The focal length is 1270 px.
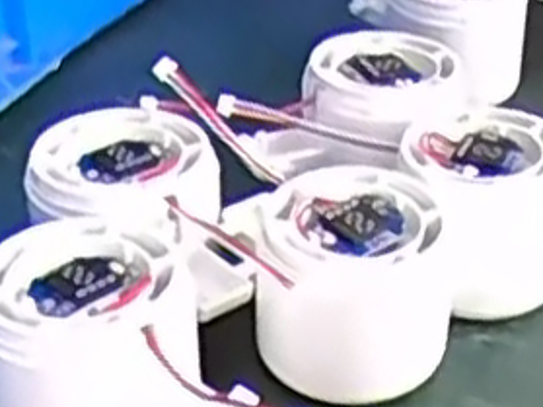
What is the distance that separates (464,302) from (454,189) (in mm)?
39

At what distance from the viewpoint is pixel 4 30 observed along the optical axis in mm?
515

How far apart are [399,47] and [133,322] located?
6.88 inches

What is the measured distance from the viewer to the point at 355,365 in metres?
0.37

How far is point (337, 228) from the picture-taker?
0.37 meters

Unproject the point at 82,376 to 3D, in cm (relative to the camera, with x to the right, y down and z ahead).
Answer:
(-4.8, 4.5, 33.8)

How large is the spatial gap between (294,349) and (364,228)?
0.134ft

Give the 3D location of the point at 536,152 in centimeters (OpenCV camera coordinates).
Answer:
(8.5, -1.6, 40.4)

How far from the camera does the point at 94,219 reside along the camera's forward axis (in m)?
0.37

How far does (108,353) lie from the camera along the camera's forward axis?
33.7 cm

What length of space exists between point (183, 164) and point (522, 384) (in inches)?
4.94

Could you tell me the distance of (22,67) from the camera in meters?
0.53

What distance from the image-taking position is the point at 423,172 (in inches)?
15.32

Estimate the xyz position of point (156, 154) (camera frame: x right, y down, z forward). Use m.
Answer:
(-0.035, -0.015, 0.406)

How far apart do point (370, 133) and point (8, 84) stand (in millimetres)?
164

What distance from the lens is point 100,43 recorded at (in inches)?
23.95

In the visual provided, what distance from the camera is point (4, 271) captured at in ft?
1.17
